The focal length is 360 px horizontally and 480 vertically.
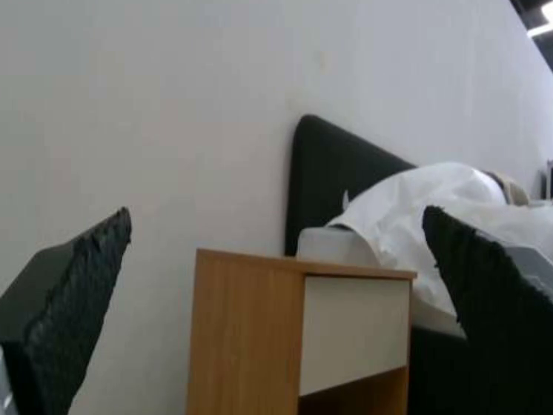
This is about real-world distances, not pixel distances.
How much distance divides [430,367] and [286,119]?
690 millimetres

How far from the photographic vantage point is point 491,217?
81.8 cm

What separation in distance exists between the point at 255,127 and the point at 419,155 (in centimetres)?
99.3

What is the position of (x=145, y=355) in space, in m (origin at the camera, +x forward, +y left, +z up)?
(0.882, 0.331, -0.280)

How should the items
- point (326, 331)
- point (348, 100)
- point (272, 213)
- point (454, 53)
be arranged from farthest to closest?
point (454, 53), point (348, 100), point (272, 213), point (326, 331)

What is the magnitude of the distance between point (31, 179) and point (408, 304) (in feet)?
2.650

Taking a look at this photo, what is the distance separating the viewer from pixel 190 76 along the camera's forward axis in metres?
0.959

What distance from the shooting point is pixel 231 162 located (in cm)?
105.5

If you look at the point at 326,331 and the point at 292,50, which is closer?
the point at 326,331

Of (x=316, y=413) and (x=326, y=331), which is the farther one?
(x=316, y=413)

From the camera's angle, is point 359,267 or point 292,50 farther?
point 292,50

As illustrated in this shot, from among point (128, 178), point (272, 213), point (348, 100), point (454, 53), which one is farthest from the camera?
point (454, 53)

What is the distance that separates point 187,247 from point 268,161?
346 millimetres

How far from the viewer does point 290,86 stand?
3.994ft

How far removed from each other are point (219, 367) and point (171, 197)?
1.293 feet

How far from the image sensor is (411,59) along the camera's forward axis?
1726 millimetres

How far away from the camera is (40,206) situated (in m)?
0.711

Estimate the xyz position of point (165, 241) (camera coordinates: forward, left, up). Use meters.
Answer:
(0.915, 0.288, -0.065)

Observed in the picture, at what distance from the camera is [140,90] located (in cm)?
86.3

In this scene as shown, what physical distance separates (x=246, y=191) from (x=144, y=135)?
0.338 metres

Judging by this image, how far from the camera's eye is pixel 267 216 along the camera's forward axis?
115.4cm

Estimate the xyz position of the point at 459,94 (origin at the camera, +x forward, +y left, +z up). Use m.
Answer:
(2.057, -0.993, 0.461)

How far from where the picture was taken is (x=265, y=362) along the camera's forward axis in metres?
0.593
